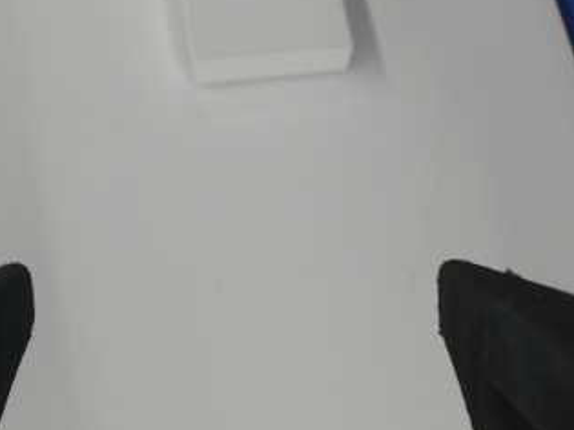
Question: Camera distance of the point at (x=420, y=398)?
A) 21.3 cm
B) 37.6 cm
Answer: B) 37.6 cm

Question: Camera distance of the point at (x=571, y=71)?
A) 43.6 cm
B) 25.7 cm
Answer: A) 43.6 cm

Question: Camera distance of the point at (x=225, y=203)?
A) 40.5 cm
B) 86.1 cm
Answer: A) 40.5 cm

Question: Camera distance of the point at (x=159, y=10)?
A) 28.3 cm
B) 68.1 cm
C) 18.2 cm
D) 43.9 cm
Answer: D) 43.9 cm

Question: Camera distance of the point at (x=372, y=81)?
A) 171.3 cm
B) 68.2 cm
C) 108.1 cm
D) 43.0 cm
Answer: D) 43.0 cm

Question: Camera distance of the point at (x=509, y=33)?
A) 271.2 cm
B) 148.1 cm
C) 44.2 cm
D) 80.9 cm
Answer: C) 44.2 cm

